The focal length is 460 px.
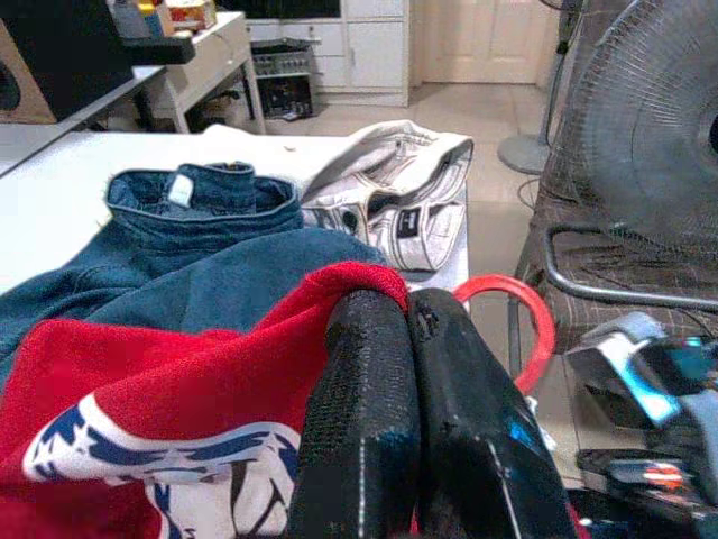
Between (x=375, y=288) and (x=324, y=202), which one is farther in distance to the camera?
(x=324, y=202)

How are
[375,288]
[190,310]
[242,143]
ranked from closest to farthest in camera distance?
1. [375,288]
2. [190,310]
3. [242,143]

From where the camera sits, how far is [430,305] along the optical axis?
0.08m

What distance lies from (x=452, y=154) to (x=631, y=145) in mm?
235

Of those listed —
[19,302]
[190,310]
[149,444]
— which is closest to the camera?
[149,444]

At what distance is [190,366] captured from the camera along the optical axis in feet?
0.37

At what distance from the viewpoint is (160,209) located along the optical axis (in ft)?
1.36

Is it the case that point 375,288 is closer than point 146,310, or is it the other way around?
point 375,288

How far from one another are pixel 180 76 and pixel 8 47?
40.3 centimetres

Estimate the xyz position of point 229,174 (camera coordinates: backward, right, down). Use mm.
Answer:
(-392, -115, -83)

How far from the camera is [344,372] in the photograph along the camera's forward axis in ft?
0.21

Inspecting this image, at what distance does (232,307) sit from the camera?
12.67 inches

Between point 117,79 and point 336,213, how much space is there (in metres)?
0.77

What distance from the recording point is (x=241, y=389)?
0.12 m

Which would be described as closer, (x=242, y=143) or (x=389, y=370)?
(x=389, y=370)

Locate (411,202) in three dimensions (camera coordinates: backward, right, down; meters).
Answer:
(-0.492, 0.054, -0.074)

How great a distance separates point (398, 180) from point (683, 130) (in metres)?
0.35

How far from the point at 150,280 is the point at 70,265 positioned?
10.7 cm

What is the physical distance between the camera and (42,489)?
0.16 metres

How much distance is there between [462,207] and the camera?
525mm

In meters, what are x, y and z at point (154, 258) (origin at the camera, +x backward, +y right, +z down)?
(-0.388, -0.178, -0.010)

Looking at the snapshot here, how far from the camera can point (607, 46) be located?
534 mm

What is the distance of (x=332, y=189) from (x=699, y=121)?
431 mm
